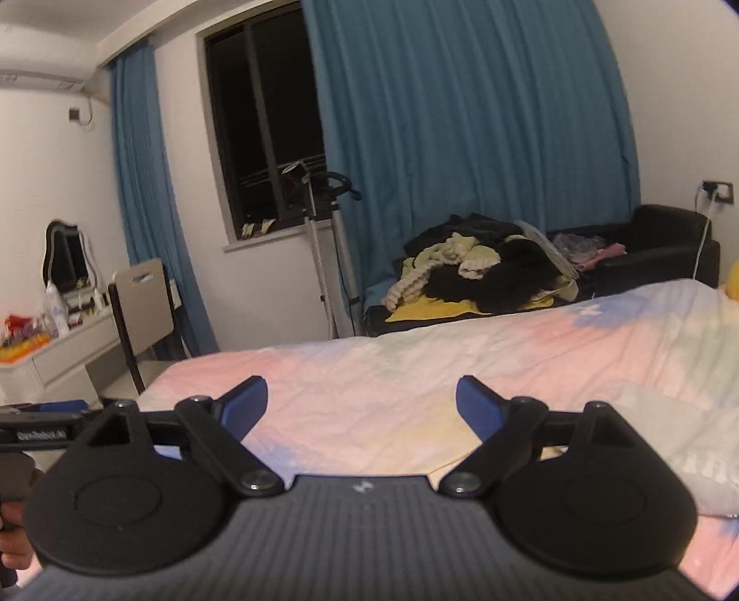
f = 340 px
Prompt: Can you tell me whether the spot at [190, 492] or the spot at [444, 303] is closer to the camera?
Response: the spot at [190, 492]

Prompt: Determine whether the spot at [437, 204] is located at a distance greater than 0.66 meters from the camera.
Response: yes

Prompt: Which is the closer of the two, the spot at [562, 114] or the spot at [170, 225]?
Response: the spot at [562, 114]

